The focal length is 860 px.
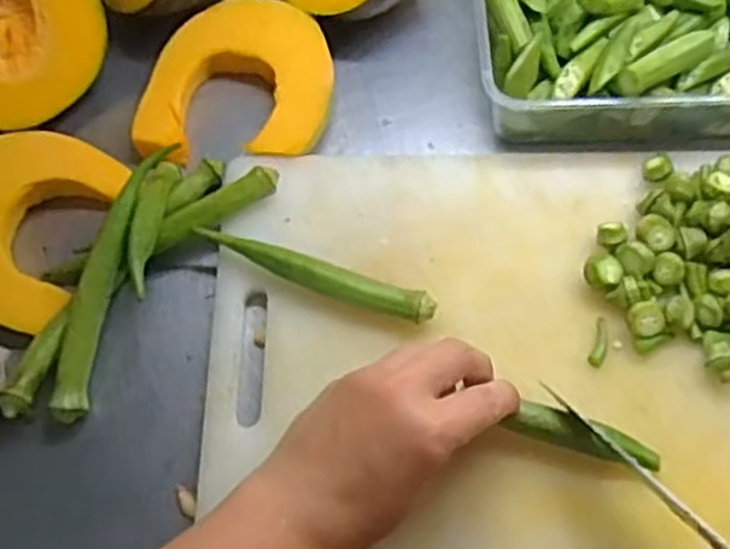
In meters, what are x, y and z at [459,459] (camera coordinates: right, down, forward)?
(0.049, 0.095, 0.451)

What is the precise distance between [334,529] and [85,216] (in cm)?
27.9

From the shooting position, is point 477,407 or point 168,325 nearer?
point 477,407

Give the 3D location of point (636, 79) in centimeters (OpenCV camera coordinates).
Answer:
(15.2, -10.9, 47.2)

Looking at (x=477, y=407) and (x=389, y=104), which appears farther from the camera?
(x=389, y=104)

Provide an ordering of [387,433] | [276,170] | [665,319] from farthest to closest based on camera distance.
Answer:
[276,170]
[665,319]
[387,433]

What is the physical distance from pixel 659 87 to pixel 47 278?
37.0 cm

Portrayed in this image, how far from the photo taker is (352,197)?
511 millimetres

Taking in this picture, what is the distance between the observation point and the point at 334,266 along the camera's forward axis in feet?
1.56

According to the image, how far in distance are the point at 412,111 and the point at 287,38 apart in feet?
0.30

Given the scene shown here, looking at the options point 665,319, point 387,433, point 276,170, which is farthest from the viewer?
point 276,170

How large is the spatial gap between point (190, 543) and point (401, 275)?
0.637ft

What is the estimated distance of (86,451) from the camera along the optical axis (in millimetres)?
478

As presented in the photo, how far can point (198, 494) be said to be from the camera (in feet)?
1.50

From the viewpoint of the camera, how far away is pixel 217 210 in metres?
0.49

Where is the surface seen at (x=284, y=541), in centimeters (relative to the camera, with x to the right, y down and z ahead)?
(-3.4, 11.1, 36.8)

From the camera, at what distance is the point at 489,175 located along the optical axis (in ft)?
1.68

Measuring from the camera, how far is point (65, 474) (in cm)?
47.4

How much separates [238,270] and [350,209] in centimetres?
7.5

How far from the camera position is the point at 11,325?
1.593 ft

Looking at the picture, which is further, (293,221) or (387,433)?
(293,221)

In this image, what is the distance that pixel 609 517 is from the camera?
0.44 m

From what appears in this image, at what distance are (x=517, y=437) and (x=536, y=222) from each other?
12.4cm
